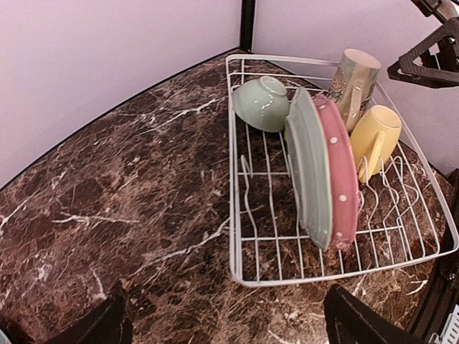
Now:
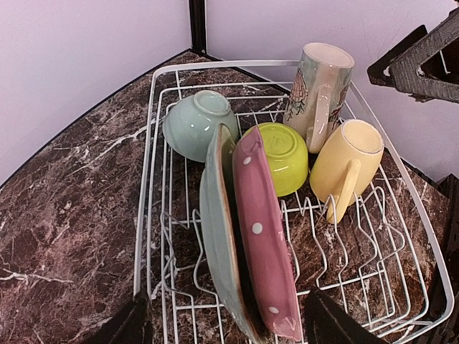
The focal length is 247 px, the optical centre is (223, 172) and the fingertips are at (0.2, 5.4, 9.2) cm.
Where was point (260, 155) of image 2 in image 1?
[331, 104]
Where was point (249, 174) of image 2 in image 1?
[324, 113]
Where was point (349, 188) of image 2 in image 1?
[376, 153]
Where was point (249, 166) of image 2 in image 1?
[324, 109]
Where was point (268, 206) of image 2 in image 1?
[339, 128]
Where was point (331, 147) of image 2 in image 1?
[363, 123]
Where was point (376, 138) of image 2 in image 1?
[396, 118]
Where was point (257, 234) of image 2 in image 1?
[334, 143]
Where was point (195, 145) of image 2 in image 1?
[257, 117]
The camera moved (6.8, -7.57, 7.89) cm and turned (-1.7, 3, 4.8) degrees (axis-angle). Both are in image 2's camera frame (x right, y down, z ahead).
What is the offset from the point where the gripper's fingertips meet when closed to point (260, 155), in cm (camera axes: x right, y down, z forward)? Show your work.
Match in image 1: (331, 104)
Lens distortion: too large to triangulate
Depth ≈ 15.6 cm
Right of the camera = (x - centre x) × depth / focal length = (260 - 223) × 15.6 / 247 = 2.3 cm
Down from the camera = (y - centre y) × depth / focal length = (155 - 172) × 15.6 / 247 = -1.1 cm
From the fingertips = (right, down, depth) - fingertips = (2.3, -1.1, 15.6) - (0.2, 5.4, 9.2) = (2.1, -6.5, 6.4) cm
Would the fingertips close on that exact spot? no
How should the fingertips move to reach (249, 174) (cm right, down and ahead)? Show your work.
Match in image 1: (324, 113)
Lens distortion: too large to triangulate
Depth ≈ 15.4 cm
Right of the camera = (x - centre x) × depth / focal length = (249 - 223) × 15.4 / 247 = 1.6 cm
Down from the camera = (y - centre y) × depth / focal length = (174 - 172) × 15.4 / 247 = 0.1 cm
From the fingertips = (right, down, depth) - fingertips = (1.6, 0.1, 15.4) - (0.2, 5.4, 9.2) = (1.4, -5.3, 6.2) cm
Would the fingertips close on that exact spot? no
